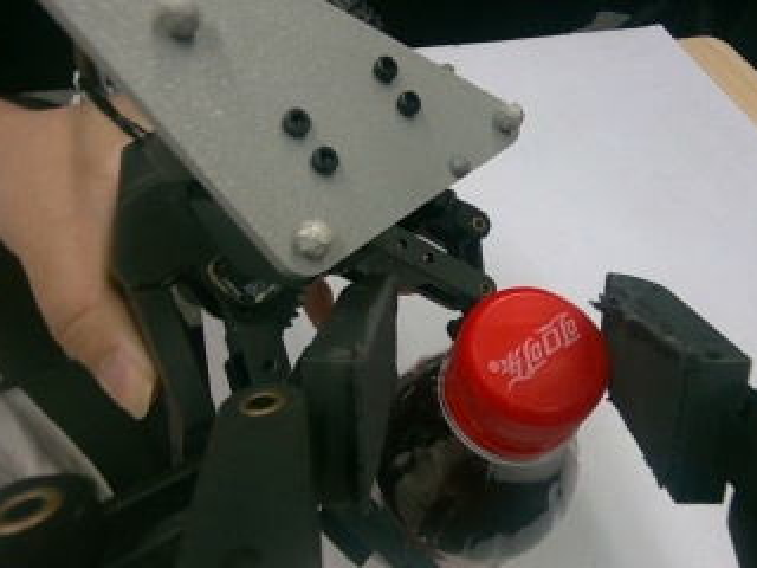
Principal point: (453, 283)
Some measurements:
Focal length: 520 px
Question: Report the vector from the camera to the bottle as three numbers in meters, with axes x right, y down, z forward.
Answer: (0.009, 0.022, 0.100)

